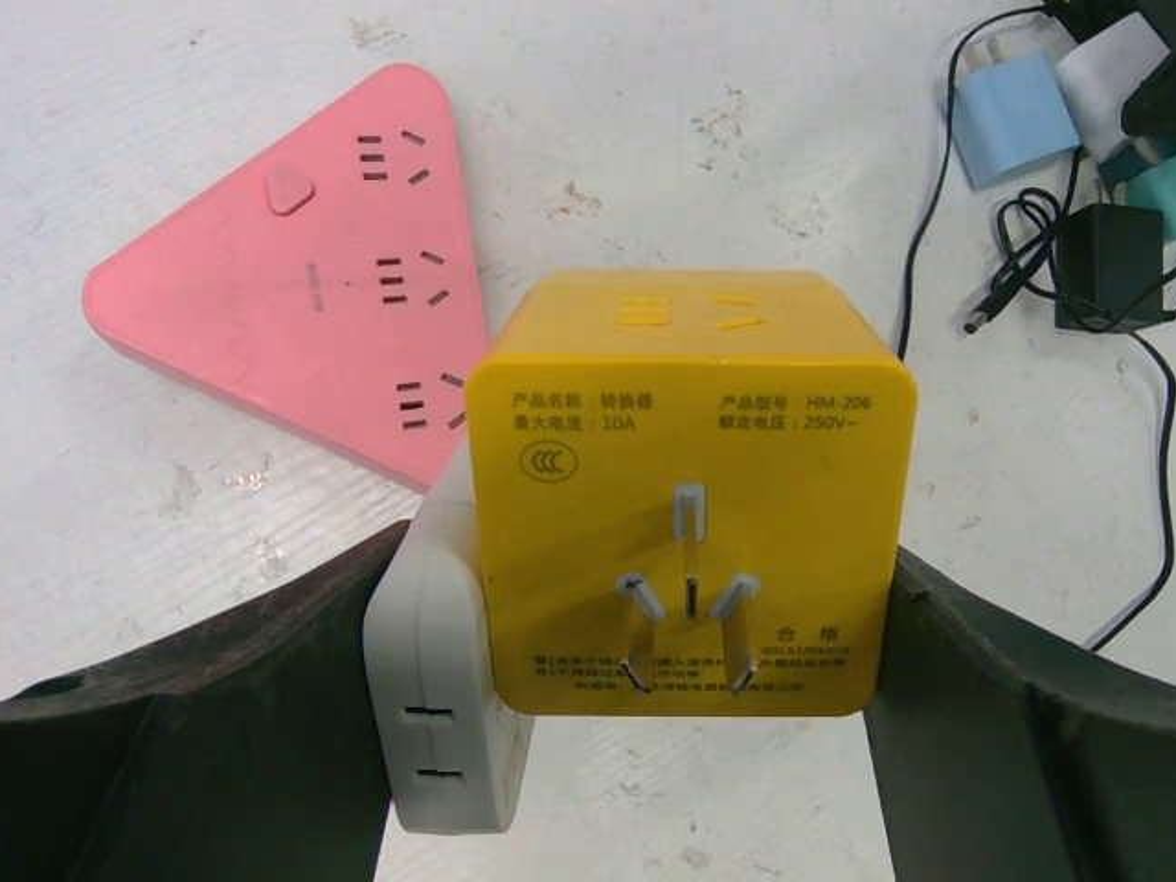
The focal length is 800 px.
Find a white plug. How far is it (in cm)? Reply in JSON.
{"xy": [452, 735], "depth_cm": 11.5}
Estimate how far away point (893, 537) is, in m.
0.11
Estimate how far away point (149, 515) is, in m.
0.27
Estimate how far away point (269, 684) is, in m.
0.09
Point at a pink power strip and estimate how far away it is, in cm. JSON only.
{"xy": [291, 294], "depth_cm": 24.9}
